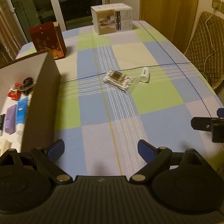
The z-distance from the camera to the small white bottle at (144, 74) is 363 millimetres.
The z-distance from the camera to the dark red box at (48, 40) is 383 millimetres.
The z-distance from the camera to the white carton at (113, 18) is 496 millimetres.
